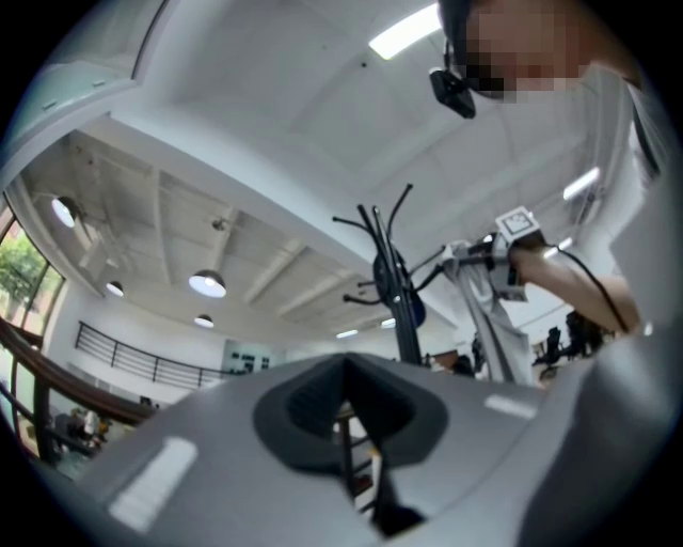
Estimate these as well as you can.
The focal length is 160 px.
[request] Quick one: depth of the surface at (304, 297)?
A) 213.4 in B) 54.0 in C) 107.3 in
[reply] A
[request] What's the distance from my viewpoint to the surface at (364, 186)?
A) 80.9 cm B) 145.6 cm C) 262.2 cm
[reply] C
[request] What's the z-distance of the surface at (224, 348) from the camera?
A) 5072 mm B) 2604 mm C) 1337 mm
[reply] A
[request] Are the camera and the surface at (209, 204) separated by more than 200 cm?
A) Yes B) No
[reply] A
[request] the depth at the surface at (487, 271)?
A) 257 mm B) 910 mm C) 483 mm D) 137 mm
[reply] A
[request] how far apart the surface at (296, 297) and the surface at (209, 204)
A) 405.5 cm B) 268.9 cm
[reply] A
